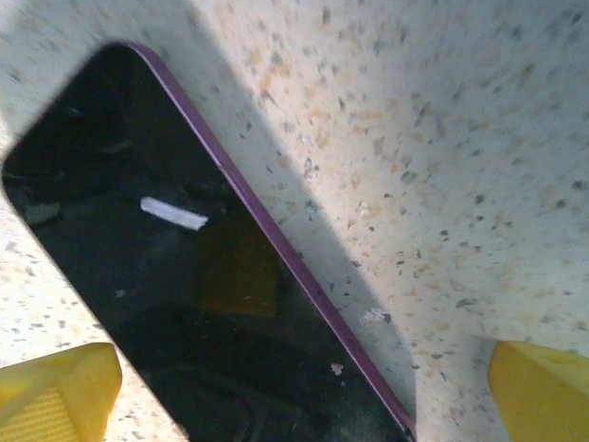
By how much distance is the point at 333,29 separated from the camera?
0.297 ft

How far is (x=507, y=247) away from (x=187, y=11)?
0.340 ft

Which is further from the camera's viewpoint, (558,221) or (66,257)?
(66,257)

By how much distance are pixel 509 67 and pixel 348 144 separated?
40 mm

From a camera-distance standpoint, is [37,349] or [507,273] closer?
[507,273]

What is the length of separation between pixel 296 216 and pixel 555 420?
0.238ft

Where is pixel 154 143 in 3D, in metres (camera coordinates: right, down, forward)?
(-0.038, -0.021, 0.102)

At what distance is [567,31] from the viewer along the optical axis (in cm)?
7.8

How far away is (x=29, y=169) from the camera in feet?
0.376

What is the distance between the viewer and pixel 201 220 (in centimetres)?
10.5

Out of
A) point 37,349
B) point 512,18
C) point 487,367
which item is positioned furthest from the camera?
point 37,349

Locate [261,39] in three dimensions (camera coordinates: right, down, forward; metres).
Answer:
(-0.008, -0.047, 0.096)

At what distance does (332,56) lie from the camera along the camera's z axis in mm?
92

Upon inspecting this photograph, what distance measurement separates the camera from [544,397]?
0.073 metres

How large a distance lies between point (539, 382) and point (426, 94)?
6.8 cm

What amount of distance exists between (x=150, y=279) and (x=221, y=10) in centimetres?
8.0

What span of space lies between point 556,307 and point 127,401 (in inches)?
5.83

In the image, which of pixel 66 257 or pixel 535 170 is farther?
pixel 66 257

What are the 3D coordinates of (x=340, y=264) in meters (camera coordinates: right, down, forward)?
(0.013, 0.012, 0.105)

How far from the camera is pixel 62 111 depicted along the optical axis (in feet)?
0.347

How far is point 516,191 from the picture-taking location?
0.088 meters

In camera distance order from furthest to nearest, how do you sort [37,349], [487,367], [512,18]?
[37,349] → [487,367] → [512,18]

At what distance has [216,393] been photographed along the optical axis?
0.391 ft
